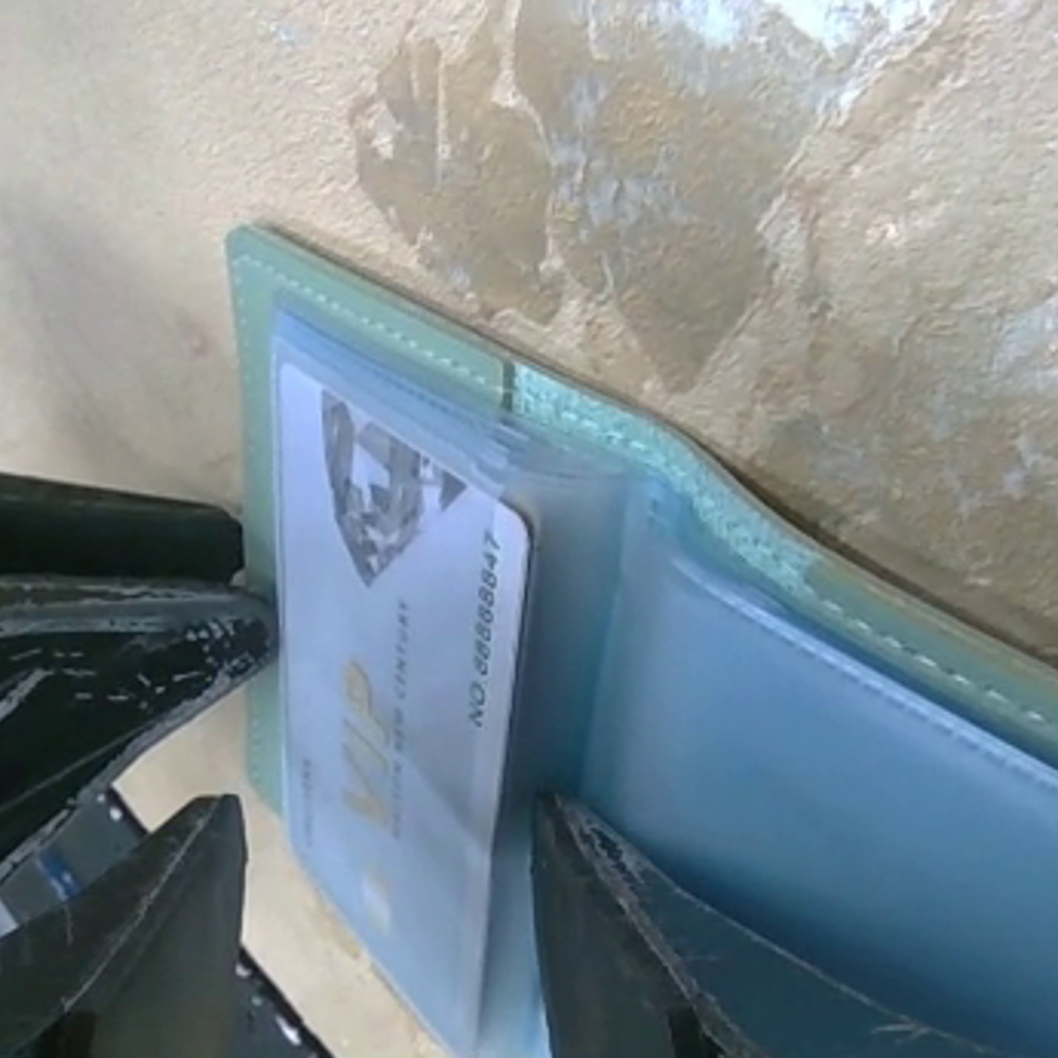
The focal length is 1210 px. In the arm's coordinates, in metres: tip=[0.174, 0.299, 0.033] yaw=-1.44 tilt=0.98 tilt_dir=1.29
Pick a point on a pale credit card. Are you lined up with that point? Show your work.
Pale credit card: pixel (406, 565)
Going straight down, the gripper lands at: (447, 793)
Offset right in the picture ≈ -0.007 m
Offset up in the picture ≈ 0.029 m
Picture right, in the arm's axes = (cos(yaw), sin(yaw)) = (cos(-1.44), sin(-1.44)) = (0.130, -0.991)
Picture up, in the arm's axes = (-sin(yaw), cos(yaw)) = (0.991, 0.130)
Move = offset right · picture right + offset up · picture up = -0.007 · (0.130, -0.991) + 0.029 · (0.991, 0.130) = (0.028, 0.011) m
Goal = tip + move = (0.174, 0.299) + (0.028, 0.011) = (0.202, 0.310) m
Distance to move = √(0.028² + 0.011²) = 0.030 m
Lined up (within 0.02 m)? 0.030 ≥ 0.02, so no
